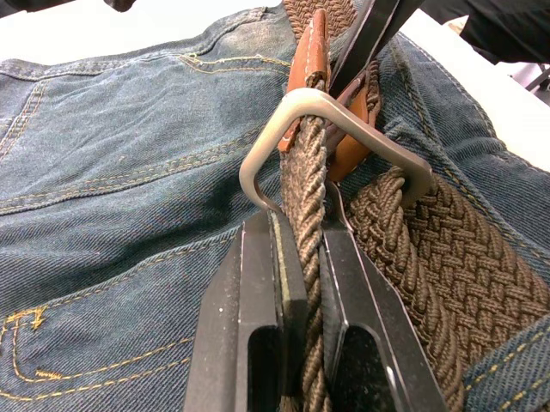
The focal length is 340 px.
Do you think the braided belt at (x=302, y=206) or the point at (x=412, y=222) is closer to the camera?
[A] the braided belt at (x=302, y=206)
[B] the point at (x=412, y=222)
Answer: [A]
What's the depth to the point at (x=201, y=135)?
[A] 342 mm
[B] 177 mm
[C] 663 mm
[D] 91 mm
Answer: [B]
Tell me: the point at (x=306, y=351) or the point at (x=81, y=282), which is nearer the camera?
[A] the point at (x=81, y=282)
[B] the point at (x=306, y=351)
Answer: [B]
